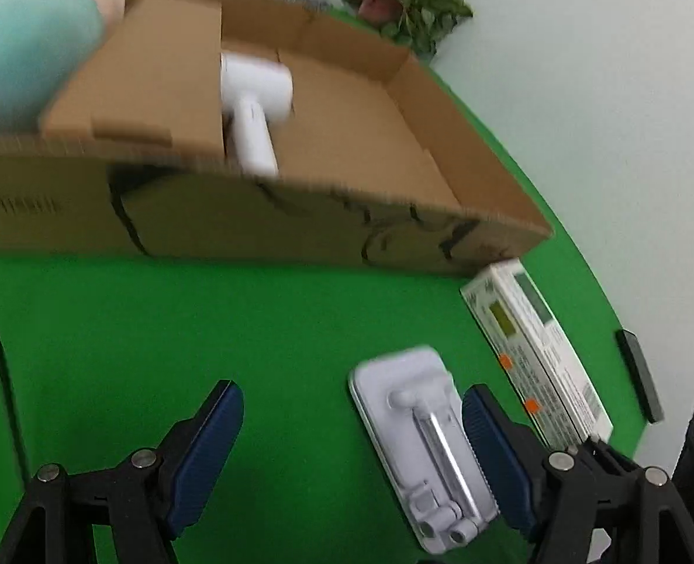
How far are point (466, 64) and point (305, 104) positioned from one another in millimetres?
801

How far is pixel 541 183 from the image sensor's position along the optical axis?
716 mm

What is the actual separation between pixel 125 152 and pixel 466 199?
1.118ft

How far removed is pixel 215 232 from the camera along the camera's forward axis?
0.153 meters

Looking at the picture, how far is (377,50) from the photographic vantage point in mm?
436

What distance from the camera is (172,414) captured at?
0.438 ft

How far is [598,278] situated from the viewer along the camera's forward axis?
1.982 ft

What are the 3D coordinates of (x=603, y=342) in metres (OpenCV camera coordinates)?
(0.394, 0.092, 0.445)

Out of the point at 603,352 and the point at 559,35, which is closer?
the point at 603,352

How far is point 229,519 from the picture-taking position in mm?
119

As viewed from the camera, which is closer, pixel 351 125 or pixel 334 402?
pixel 334 402

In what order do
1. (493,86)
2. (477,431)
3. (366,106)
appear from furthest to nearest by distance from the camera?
(493,86), (366,106), (477,431)

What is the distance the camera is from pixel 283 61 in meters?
0.387

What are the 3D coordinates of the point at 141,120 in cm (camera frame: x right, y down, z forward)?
(-8.4, -6.6, 11.9)

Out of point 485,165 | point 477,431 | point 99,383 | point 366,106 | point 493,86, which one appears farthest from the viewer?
point 493,86

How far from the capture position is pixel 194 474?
71mm

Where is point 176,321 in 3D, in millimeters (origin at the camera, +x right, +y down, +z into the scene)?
(-82, 19, 158)

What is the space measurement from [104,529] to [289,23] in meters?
0.507

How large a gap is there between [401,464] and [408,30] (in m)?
1.098

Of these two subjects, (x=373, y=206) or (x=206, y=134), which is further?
(x=373, y=206)

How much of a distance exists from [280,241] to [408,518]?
158 millimetres

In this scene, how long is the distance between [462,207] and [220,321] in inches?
11.56

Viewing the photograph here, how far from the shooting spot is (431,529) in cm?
14.6
